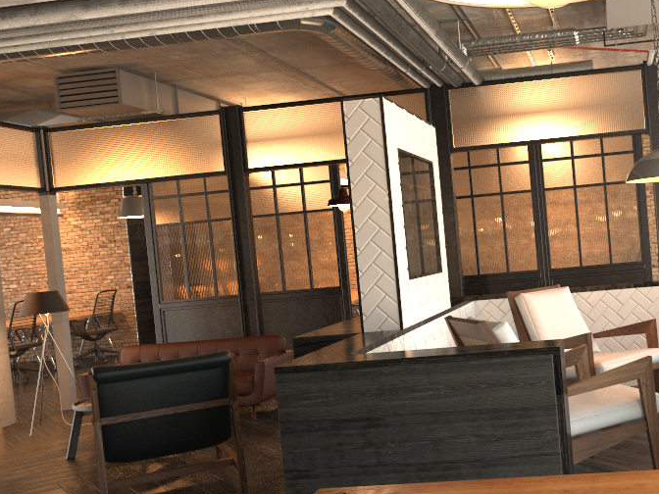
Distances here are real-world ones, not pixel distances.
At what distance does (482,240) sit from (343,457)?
5330mm

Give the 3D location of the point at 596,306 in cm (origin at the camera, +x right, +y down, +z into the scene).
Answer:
(213, 48, 631)

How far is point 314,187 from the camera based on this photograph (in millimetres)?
9032

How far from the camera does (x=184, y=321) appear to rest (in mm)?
9550

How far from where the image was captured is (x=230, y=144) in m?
8.17

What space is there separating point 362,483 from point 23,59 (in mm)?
4141

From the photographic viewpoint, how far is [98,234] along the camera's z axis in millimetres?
14205

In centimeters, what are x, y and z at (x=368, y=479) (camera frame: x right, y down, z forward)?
(16, 95, 336)

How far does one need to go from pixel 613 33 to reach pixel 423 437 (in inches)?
175

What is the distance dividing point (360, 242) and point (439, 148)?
315 cm

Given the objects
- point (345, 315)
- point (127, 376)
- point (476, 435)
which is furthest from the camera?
point (345, 315)

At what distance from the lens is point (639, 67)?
684 cm

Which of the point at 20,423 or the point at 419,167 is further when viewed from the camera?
the point at 20,423

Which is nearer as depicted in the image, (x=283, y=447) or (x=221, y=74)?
(x=283, y=447)

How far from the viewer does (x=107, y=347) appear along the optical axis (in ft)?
46.6

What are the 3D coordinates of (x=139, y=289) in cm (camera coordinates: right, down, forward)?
(-290, 69, 1417)

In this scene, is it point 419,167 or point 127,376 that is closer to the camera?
point 127,376

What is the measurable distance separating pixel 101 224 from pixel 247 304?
6691mm

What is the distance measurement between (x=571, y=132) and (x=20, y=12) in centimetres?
428

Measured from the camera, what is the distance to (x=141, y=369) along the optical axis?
4.64 metres

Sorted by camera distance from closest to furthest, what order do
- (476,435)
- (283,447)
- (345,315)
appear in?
1. (476,435)
2. (283,447)
3. (345,315)

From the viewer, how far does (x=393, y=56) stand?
6328 mm

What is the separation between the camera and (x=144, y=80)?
818cm
